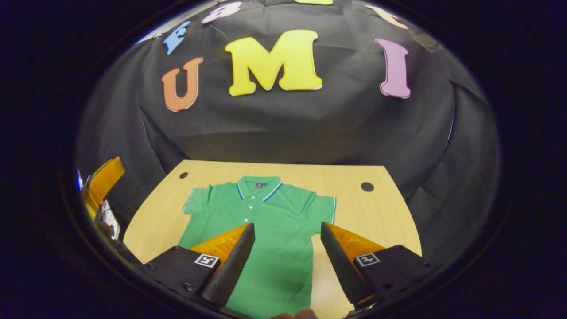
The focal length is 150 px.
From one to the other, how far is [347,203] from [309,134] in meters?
0.320

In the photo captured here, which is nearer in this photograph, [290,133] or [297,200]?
[297,200]

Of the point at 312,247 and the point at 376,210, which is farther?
the point at 376,210

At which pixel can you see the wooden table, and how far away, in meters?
(354, 212), 0.382 meters

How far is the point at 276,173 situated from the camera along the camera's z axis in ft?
1.951

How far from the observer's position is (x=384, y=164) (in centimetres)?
55.8

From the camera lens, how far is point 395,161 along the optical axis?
0.531 meters

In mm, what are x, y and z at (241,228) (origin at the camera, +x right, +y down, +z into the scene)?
(-44, 76, 127)

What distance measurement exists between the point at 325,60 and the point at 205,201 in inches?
28.43

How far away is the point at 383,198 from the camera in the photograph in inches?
16.05

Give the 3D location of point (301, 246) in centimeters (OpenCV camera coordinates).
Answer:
(4.3, 24.3, 30.7)

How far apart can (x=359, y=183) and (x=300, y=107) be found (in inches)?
15.43

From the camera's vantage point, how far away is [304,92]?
0.435 m

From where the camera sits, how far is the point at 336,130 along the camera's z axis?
1.653ft

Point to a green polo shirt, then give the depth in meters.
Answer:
(261,221), 0.380 meters

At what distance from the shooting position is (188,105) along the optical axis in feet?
1.674

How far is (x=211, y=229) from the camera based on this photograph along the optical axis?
347 mm

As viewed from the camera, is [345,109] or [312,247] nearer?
[312,247]

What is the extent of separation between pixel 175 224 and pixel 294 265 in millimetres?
422
